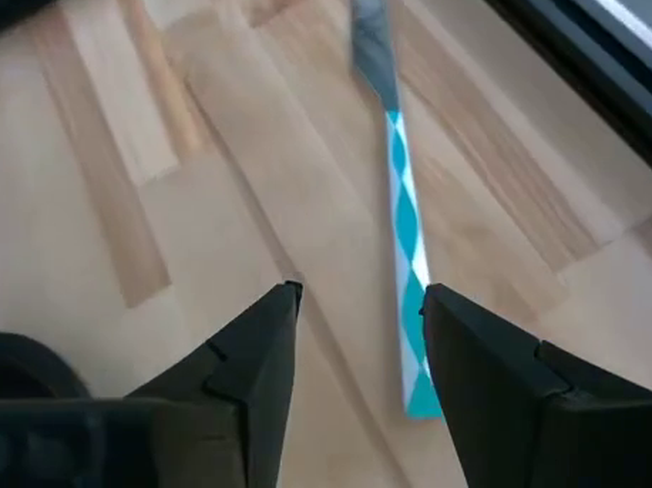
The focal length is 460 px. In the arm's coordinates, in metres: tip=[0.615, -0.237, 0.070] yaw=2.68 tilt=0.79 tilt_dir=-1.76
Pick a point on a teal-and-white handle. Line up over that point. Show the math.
Teal-and-white handle: at (402, 246)
Going straight down, the gripper lands at: (401, 348)
Offset right in the picture ≈ 0.003 m
Offset up in the picture ≈ 0.036 m
Picture right, in the arm's axes = (cos(yaw), sin(yaw)) = (cos(2.68), sin(2.68)) = (-0.895, 0.445)
Picture up, in the arm's axes = (-sin(yaw), cos(yaw)) = (-0.445, -0.895)
Move = offset right · picture right + offset up · picture up = 0.003 · (-0.895, 0.445) + 0.036 · (-0.445, -0.895) = (-0.019, -0.031) m
Goal = tip + move = (0.615, -0.237) + (-0.019, -0.031) = (0.596, -0.268) m
Length of the move = √((-0.019)² + (-0.031)²) = 0.036 m
Lined up to begin with (within 0.02 m)? 0.036 ≥ 0.02, so no
